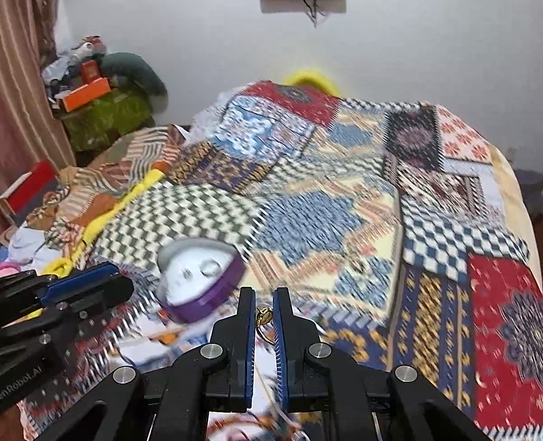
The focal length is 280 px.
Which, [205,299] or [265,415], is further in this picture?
[205,299]

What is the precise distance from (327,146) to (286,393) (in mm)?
576

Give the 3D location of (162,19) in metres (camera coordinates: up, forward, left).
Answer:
(1.168, 1.199, 0.608)

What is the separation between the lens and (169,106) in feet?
5.301

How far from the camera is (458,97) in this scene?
106.9cm

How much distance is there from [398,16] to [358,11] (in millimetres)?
190

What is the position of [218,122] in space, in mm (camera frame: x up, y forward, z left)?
(229, 608, 120)

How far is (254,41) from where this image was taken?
47.98 inches

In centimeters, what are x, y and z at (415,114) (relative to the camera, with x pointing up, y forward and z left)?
(28.4, 63.6, -38.9)

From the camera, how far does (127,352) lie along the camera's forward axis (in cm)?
23.1

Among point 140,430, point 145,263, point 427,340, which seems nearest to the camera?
point 140,430

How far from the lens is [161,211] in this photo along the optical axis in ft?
1.271

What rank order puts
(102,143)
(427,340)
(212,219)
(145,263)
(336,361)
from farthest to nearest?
(102,143), (212,219), (145,263), (427,340), (336,361)

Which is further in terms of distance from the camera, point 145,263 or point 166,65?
point 166,65

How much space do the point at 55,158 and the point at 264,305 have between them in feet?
6.073

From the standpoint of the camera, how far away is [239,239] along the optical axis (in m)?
0.338

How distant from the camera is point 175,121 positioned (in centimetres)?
168.6

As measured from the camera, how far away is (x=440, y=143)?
0.548 meters

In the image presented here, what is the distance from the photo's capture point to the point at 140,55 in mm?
1382

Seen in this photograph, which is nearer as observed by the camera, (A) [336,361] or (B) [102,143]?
(A) [336,361]

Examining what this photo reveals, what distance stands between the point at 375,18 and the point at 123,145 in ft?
4.201

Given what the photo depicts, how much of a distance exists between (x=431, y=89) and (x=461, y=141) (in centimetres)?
82.8

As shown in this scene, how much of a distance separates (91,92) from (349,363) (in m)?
1.627
